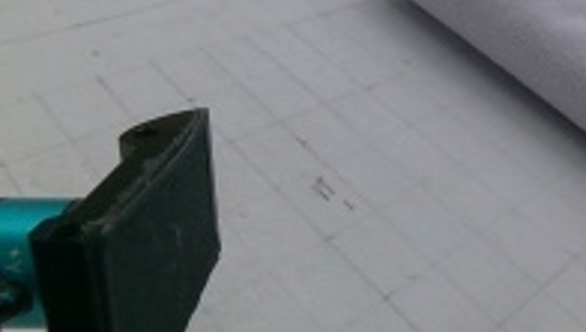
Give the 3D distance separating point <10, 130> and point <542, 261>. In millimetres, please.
Estimated: 162 mm.
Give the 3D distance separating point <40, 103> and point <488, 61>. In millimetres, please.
Estimated: 171 mm.
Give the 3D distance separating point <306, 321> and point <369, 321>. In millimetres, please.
Estimated: 16 mm.
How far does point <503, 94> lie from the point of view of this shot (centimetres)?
The depth is 25.1 cm.
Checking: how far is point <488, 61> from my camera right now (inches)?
Somewhere near 10.5 in.
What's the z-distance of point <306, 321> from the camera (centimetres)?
Approximately 16.5 cm.
